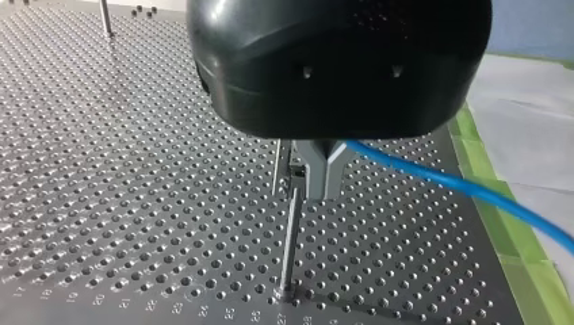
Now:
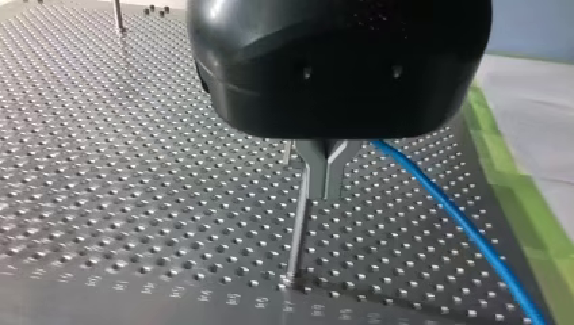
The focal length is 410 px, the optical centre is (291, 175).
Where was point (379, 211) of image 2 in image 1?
[363, 222]
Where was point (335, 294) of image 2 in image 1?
[324, 305]
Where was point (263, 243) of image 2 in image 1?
[255, 256]
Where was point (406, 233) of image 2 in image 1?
[388, 243]
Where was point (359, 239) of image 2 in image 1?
[344, 249]
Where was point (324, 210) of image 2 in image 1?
[312, 222]
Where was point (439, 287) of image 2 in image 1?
[419, 296]
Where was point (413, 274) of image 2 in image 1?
[395, 283]
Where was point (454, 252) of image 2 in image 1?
[433, 261]
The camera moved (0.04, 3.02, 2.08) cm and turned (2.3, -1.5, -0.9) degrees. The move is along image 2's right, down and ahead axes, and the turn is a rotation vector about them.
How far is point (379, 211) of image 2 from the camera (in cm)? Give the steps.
In image 1: (363, 222)
Lens distortion: small
With the camera's turn undone = (363, 222) rotated by (-2.3, 1.5, 0.9) degrees = (374, 240)
Shift in y = 240 - 211 = 29 px
Pixels from centre = 240 - 175 = 65 px
Depth = (focal length · move down - pixels from centre · move ahead) / shift = (410 · 3.02 - 65 · 2.08) / 29 = (1238.2 - 135.2) / 29 = 1103 / 29 = 38.0 cm
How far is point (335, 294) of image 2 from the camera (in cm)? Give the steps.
In image 1: (324, 305)
Lens distortion: small
With the camera's turn undone = (324, 305) rotated by (-2.3, 1.5, 0.9) degrees = (333, 324)
Shift in y = 324 - 294 = 30 px
Pixels from centre = 324 - 175 = 149 px
Depth = (focal length · move down - pixels from centre · move ahead) / shift = (410 · 3.02 - 149 · 2.08) / 30 = (1238.2 - 309.92) / 30 = 928.28 / 30 = 30.9 cm
